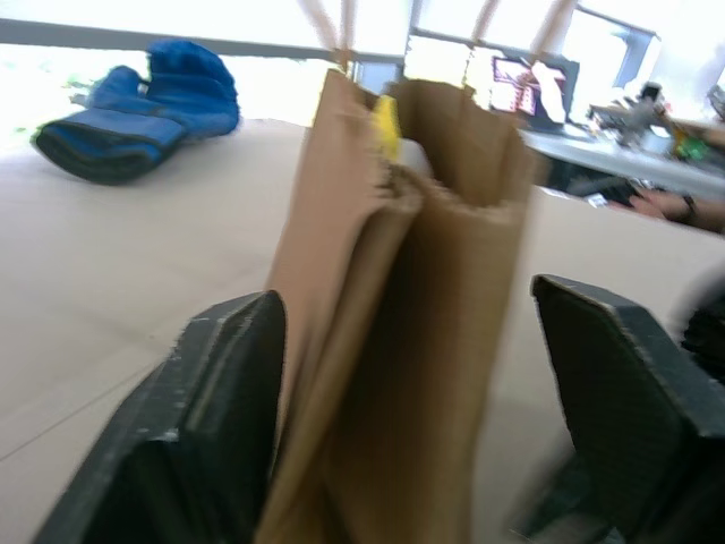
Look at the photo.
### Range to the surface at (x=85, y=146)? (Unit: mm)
428mm

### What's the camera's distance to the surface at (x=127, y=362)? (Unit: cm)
23.3cm

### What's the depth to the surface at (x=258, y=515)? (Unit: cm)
6.8cm

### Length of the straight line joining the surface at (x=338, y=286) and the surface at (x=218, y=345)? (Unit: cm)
2.1cm

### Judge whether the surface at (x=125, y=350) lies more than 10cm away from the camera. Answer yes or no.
yes

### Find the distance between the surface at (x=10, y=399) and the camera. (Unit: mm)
204mm

